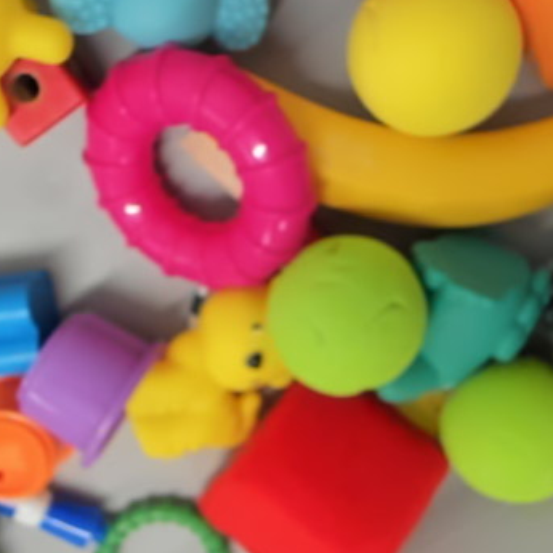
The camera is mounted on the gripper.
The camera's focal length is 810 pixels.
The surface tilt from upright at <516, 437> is 68 deg.
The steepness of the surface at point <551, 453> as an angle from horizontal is 11 deg.
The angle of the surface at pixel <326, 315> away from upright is 65 deg.
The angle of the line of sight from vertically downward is 18 deg.
